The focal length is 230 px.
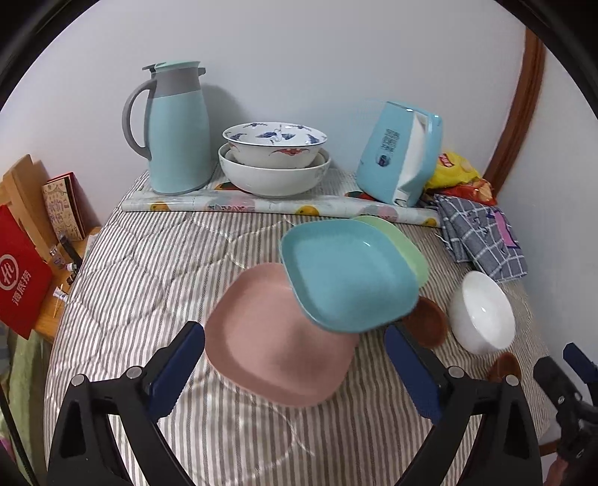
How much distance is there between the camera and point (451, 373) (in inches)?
2.46

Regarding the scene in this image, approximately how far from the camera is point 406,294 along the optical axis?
224 mm

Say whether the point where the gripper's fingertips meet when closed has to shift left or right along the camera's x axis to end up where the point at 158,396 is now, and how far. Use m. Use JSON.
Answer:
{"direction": "left", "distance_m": 0.047}

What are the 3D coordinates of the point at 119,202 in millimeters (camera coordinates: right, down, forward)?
(-342, -112, 341)

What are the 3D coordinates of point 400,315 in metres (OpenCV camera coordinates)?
(0.102, 0.054, 0.201)

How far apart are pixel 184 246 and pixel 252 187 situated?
13.3cm

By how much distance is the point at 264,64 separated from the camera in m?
0.322

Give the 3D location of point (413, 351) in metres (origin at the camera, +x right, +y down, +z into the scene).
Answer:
(0.048, 0.037, 0.079)

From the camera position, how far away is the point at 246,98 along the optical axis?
372mm

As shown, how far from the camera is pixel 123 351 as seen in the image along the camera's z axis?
18.7 centimetres

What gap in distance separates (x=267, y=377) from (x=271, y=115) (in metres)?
0.460

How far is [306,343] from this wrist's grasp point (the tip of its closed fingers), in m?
0.110

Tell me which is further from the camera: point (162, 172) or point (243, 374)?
point (162, 172)

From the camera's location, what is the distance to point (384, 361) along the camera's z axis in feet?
0.740

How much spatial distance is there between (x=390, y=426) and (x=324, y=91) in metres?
0.553

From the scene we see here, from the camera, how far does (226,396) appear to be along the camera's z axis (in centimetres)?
18.4

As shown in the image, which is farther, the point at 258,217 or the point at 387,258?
the point at 258,217

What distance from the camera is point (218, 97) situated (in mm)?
360

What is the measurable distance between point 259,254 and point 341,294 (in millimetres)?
125

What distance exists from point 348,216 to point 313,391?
0.894ft

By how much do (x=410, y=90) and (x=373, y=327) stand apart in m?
0.510

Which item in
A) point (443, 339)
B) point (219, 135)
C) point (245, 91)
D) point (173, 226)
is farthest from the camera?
point (219, 135)

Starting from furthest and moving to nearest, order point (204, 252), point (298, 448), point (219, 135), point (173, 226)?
point (219, 135), point (173, 226), point (204, 252), point (298, 448)

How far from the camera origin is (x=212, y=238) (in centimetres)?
31.2

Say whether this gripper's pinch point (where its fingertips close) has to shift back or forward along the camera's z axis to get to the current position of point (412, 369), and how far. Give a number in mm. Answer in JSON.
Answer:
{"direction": "back", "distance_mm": 53}

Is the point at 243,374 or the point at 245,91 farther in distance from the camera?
the point at 245,91

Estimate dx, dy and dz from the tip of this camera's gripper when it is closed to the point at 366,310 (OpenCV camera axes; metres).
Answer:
(0.072, 0.016, 0.091)
